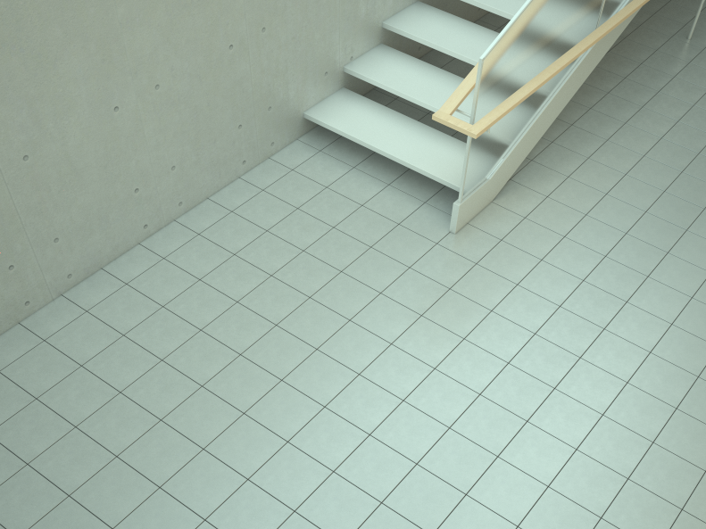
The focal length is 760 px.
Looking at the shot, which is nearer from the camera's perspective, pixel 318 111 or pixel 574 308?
pixel 574 308

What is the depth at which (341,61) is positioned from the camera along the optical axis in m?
6.46

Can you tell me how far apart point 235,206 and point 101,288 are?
1.16 metres

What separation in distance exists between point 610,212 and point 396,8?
2.40m

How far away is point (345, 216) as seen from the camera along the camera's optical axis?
18.5ft

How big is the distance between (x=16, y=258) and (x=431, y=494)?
8.94 feet

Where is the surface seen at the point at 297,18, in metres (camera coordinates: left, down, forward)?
(0.36, -1.59, 5.87)

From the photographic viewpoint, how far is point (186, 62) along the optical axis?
5.18m

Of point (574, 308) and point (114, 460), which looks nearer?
point (114, 460)

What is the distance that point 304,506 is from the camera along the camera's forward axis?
12.4 ft

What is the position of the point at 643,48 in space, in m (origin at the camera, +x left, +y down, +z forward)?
(-2.65, -1.88, 7.65)

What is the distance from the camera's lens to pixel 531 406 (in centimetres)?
434

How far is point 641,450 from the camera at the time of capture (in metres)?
4.10

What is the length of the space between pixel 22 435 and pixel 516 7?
483 cm

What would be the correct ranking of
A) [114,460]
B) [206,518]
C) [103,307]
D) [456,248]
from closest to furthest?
[206,518], [114,460], [103,307], [456,248]

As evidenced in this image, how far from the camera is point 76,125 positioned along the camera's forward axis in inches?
184

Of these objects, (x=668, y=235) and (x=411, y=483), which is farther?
(x=668, y=235)

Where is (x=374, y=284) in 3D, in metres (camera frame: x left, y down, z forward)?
(-0.14, 0.13, 5.11)

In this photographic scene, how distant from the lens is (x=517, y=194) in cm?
590

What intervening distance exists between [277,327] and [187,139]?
1.43 m

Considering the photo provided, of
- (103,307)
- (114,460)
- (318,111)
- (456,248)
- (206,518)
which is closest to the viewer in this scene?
(206,518)

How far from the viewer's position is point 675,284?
5.19 m

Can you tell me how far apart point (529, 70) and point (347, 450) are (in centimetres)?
285
